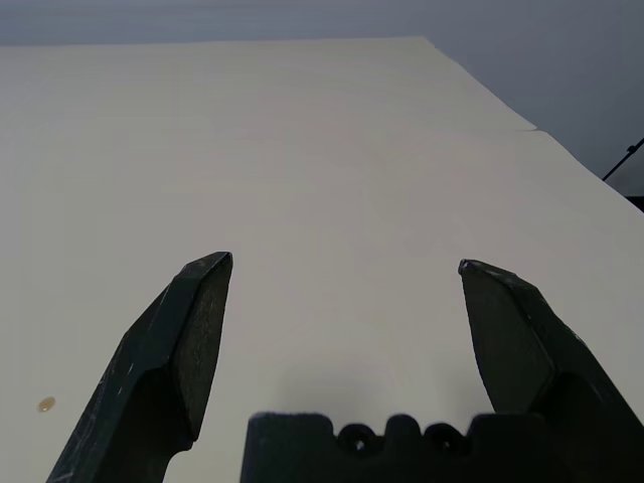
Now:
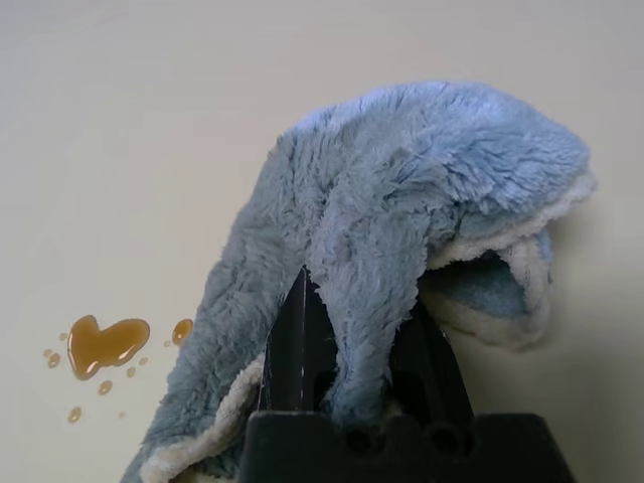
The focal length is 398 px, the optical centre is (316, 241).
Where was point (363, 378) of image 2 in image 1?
out of view
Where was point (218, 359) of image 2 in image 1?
out of view
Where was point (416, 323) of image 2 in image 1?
out of view
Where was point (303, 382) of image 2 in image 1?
on the gripper
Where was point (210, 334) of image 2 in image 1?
out of view
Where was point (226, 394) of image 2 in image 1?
out of view
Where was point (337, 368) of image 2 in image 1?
out of view
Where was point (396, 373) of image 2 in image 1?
out of view
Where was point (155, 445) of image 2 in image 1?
out of view
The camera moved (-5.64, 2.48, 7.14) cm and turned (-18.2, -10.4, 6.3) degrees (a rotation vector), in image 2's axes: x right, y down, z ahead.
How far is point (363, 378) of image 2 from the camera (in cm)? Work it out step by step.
In image 1: out of view, so can't triangulate
Depth by eye ~ 7.9 cm
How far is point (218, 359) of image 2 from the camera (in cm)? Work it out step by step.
In image 1: out of view, so can't triangulate
Depth by eye ~ 10.6 cm
